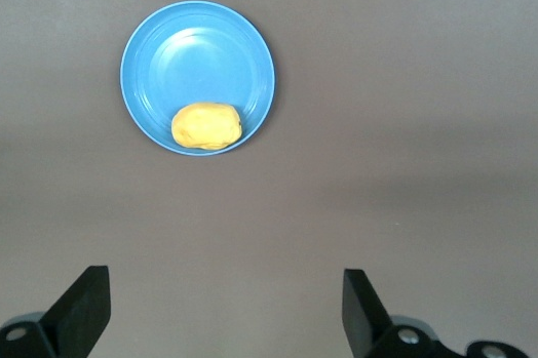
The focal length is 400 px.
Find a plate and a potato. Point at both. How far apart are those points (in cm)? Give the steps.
Plate: pixel (195, 52), depth ~ 52.8 cm
Potato: pixel (204, 125), depth ~ 50.0 cm
Offset in the image plane ~ 9.9 cm
Depth offset = 52.8 - 50.0 = 2.8 cm
Distance = sqrt(offset in the image plane**2 + depth offset**2) = sqrt(9.9**2 + 2.8**2) = 10.3 cm
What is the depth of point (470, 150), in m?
0.54
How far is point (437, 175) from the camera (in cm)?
55.3
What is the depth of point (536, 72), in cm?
52.1
